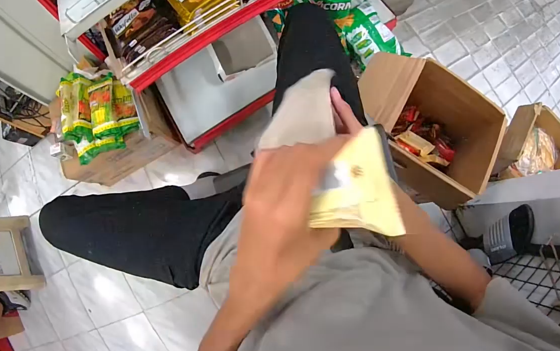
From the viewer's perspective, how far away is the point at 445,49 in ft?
4.070

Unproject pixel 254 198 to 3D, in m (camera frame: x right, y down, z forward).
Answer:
(-0.021, 0.019, 0.252)

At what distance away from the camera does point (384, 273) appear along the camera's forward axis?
1.344ft

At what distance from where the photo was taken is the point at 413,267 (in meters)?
0.428

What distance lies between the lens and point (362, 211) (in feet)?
0.720

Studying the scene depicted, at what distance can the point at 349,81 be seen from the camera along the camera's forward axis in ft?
2.101

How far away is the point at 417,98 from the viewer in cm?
95.3

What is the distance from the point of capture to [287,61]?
26.09 inches

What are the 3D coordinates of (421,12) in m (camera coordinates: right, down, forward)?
(0.715, -0.795, 1.272)

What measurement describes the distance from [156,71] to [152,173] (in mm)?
646

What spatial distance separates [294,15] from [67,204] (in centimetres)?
72.6

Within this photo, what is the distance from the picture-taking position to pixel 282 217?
0.769 ft

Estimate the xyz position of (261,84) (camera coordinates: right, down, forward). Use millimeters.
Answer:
(-63, -297, 984)

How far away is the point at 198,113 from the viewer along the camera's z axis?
101.6 centimetres

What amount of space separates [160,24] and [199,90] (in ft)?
1.526
